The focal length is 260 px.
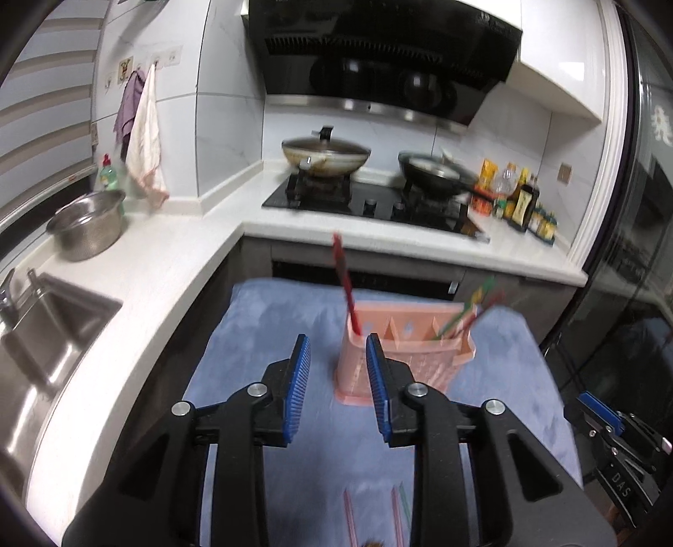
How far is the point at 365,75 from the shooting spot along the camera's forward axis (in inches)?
30.97

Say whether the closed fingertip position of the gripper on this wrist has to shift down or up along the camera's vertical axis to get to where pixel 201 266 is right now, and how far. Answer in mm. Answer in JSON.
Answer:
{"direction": "up", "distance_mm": 47}

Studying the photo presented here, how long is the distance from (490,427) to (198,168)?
2.552 ft

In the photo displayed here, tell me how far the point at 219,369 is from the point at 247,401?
0.352 meters

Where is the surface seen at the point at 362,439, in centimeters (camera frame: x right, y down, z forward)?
(3.5, 23.0, 30.6)

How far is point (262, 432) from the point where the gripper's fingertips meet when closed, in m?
0.071

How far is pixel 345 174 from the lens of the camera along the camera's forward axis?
83.7 cm

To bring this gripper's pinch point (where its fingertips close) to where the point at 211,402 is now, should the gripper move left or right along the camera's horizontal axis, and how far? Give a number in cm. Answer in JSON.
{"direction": "left", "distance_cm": 18.6}

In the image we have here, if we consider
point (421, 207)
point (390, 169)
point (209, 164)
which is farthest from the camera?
point (390, 169)

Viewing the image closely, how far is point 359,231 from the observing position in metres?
0.689

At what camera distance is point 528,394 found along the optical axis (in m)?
0.362

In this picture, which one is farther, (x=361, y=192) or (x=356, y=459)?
(x=361, y=192)

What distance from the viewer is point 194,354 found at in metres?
0.479

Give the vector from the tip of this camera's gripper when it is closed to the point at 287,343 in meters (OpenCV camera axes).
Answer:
(-0.087, 0.087, 0.302)

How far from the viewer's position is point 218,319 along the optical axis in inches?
24.11

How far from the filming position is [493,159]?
3.411 ft

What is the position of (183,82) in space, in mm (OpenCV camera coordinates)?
(-403, -500, 448)

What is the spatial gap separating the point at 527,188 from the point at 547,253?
11.47 inches

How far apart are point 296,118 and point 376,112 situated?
361mm

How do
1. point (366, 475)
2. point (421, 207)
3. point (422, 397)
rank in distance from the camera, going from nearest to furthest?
point (422, 397)
point (366, 475)
point (421, 207)

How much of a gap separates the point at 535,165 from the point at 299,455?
1576 mm

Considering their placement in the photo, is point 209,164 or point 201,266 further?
point 209,164

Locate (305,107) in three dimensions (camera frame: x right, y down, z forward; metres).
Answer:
(-0.144, -0.740, 0.983)

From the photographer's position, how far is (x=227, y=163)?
77.9cm

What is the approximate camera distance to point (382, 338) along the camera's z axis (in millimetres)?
351

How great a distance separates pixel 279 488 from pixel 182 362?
1.052 ft

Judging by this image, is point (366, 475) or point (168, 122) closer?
point (366, 475)
